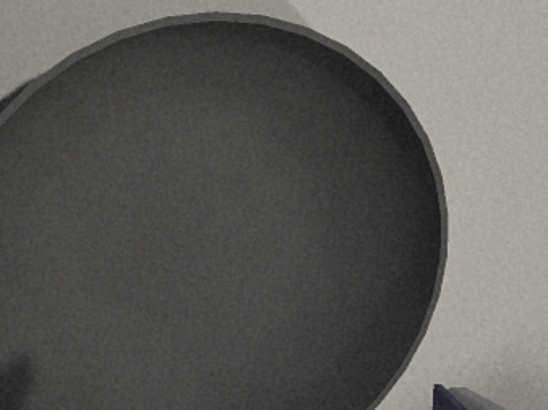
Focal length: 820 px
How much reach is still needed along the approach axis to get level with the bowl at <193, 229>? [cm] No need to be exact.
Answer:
Estimated 20 cm.
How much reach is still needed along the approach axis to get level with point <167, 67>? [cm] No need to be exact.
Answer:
Estimated 17 cm.
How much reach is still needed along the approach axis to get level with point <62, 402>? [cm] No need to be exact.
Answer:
Estimated 19 cm.
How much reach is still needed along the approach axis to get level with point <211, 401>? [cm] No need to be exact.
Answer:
Estimated 21 cm.
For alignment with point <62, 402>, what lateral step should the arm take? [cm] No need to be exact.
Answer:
About 3 cm left, I think.
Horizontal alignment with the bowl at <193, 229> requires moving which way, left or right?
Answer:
Right, judging by the image.
